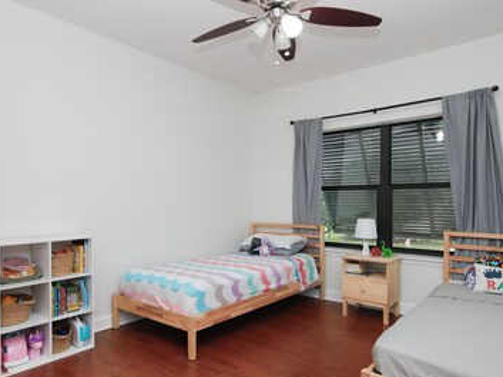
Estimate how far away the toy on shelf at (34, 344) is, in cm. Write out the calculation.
Opposite edges: (35, 328), (37, 359)
Physical span: about 23.0 cm
Span in pixels = sqrt((37 - 35)^2 + (359 - 328)^2) = 31 px
Focal length: about 350 px
Depth = focal length * physical span / span in pixels = 350 * 23.0 / 31 = 259.7 cm
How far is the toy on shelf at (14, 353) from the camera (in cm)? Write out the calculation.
Opposite edges: (12, 334), (12, 368)
Physical span: about 24.6 cm
Span in pixels = 368 - 334 = 34 px
Depth = focal length * physical span / span in pixels = 350 * 24.6 / 34 = 253.2 cm
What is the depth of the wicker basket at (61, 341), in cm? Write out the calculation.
Opposite edges: (61, 325), (61, 352)
Physical span: about 21.9 cm
Span in pixels = 352 - 325 = 27 px
Depth = focal length * physical span / span in pixels = 350 * 21.9 / 27 = 283.9 cm
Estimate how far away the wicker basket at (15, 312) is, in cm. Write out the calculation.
Opposite edges: (0, 304), (34, 304)
Physical span: about 24.4 cm
Span in pixels = 34 - 0 = 34 px
Depth = focal length * physical span / span in pixels = 350 * 24.4 / 34 = 251.2 cm
